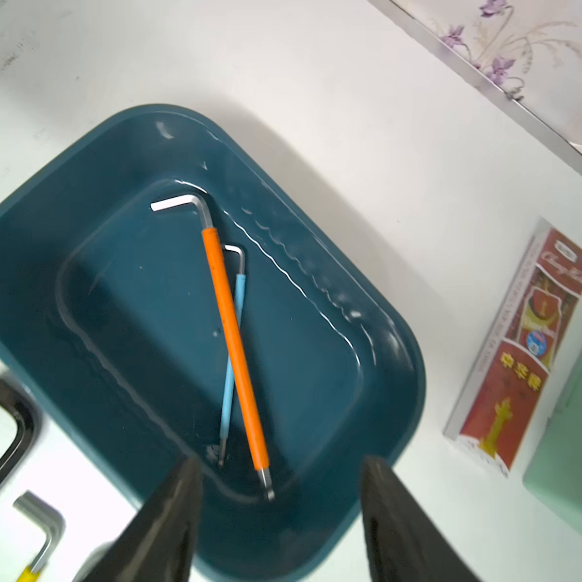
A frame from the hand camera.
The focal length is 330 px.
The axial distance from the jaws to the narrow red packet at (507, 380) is 14 cm.
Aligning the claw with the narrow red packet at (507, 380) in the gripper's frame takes 18 cm to the right and 9 cm down.
